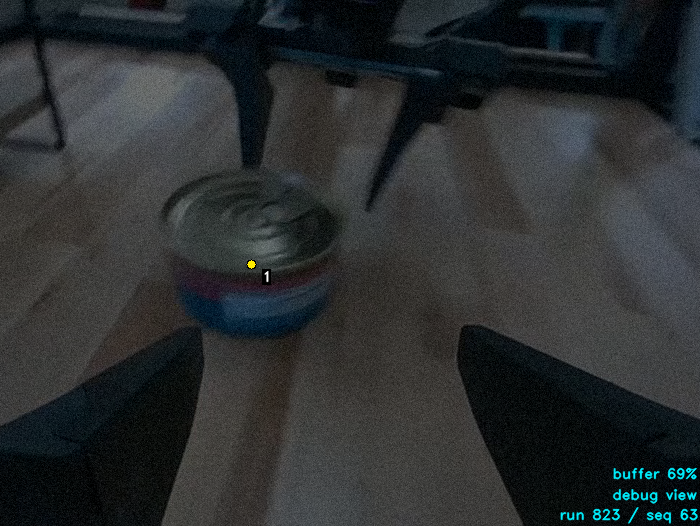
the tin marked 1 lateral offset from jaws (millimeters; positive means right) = -27
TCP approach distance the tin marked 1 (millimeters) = 85
